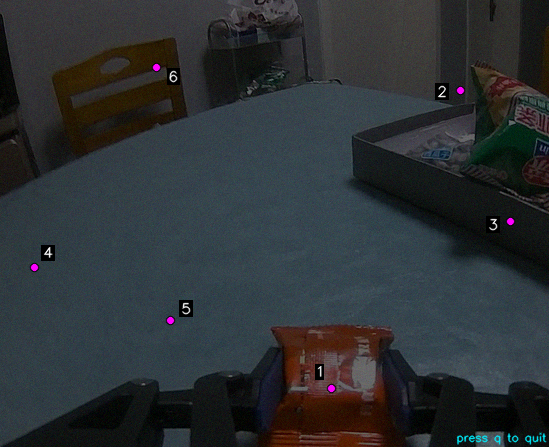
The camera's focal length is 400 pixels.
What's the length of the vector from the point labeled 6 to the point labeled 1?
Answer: It comes to 1312 mm.
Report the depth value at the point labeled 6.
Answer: 1222 mm, roughly.
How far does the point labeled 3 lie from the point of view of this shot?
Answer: Maybe 210 mm.
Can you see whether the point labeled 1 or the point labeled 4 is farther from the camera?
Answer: Farther: the point labeled 4
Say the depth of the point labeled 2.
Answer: About 2459 mm.
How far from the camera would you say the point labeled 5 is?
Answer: Around 216 mm.
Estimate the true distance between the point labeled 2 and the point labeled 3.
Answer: I'd say 2697 mm.
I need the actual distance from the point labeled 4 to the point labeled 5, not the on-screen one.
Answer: About 175 mm apart.
